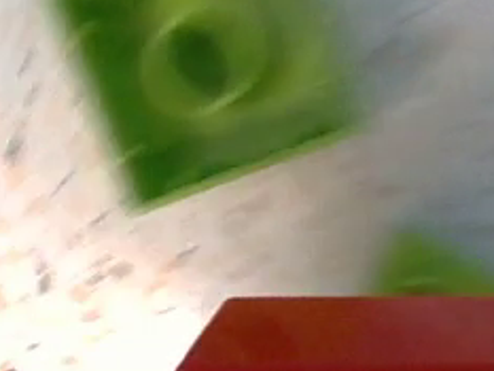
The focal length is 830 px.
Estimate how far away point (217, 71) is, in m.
0.107
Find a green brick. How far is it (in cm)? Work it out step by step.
Pixel: (204, 45)
Opposite edges: (96, 98), (319, 5)
Apparent size = sqrt((319 - 96)**2 + (98 - 5)**2) = 242 px
True size ~ 3.1 cm
Distance = focal length * true size / apparent size = 830 * 3.1 / 242 = 10.6 cm
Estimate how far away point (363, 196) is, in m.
0.129
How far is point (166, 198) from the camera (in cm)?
10.7
